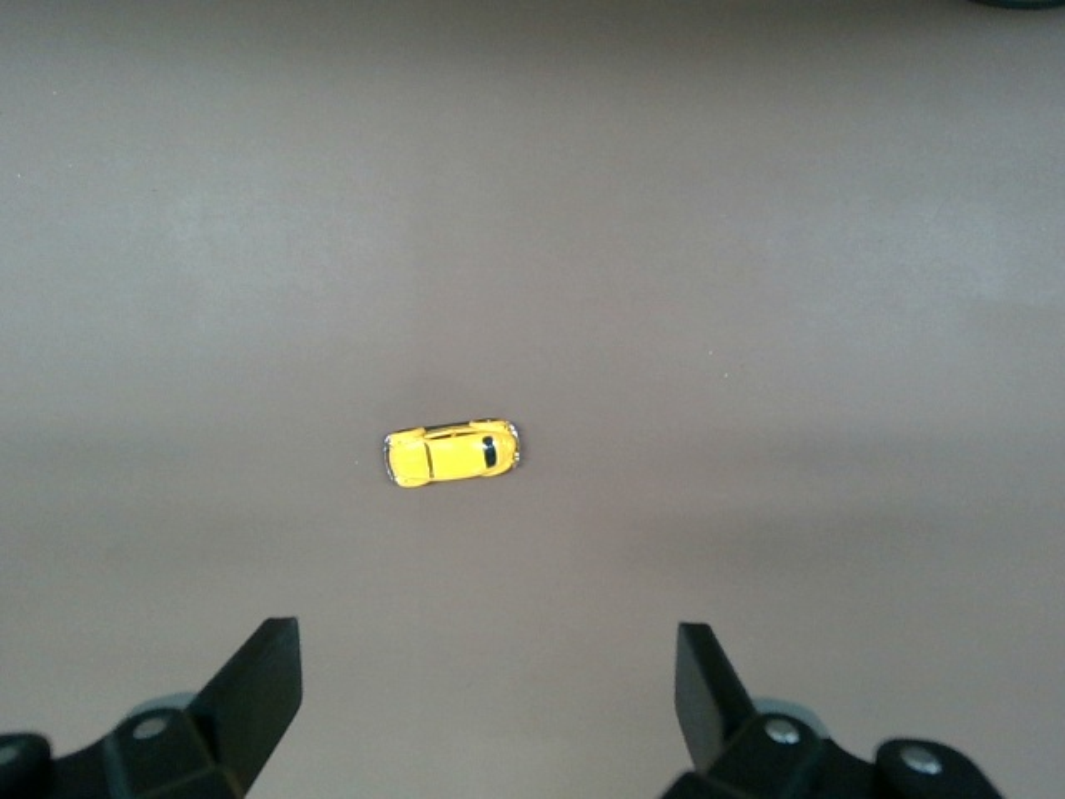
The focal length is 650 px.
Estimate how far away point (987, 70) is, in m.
0.50
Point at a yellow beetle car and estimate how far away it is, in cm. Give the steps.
Location: (455, 453)
Opposite edges: (385, 462), (520, 443)
Apparent size = √((520 − 385)² + (462 − 443)²) = 136 px
Physical size ≈ 11.2 cm
Distance = focal length × physical size ÷ apparent size = 650 × 11.2 ÷ 136 = 53.5 cm
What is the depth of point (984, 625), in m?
0.56
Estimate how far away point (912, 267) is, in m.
0.52
